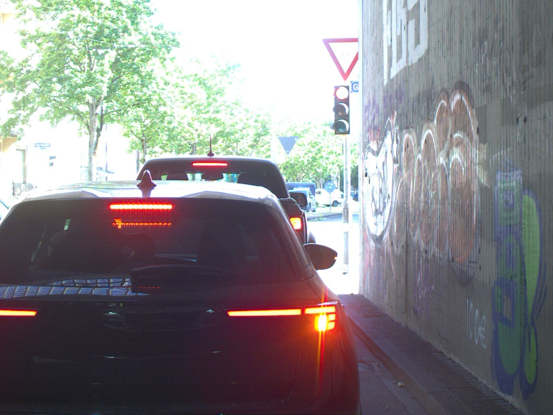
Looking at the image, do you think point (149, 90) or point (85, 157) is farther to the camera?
point (85, 157)

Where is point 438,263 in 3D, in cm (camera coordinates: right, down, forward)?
(146, 50, 1073)

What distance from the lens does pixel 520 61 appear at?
7667mm

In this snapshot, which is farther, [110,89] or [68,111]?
[68,111]

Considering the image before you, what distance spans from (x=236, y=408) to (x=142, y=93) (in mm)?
58081

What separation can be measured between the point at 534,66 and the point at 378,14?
7.86 meters

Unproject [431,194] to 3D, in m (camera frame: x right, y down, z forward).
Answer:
(1.44, -0.12, 11.07)

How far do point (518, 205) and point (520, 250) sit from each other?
298 millimetres

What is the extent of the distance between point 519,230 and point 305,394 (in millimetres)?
3616

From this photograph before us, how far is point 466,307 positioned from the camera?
950 centimetres

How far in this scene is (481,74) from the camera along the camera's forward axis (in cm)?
884

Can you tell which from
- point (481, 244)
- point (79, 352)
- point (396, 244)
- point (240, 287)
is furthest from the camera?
point (396, 244)

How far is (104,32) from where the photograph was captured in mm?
53279

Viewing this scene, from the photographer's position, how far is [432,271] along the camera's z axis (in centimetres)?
1106

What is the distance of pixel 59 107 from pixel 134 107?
151 inches

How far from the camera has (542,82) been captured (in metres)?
7.07

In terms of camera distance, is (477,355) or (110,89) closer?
(477,355)

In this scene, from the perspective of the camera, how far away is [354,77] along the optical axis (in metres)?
19.6

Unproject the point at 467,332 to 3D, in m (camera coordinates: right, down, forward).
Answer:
(1.52, 0.99, 9.48)

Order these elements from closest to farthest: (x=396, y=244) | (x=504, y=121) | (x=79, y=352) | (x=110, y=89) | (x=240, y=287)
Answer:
1. (x=79, y=352)
2. (x=240, y=287)
3. (x=504, y=121)
4. (x=396, y=244)
5. (x=110, y=89)

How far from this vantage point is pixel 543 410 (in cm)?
714

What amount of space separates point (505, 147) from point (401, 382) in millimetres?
2324

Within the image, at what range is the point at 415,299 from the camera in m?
12.0
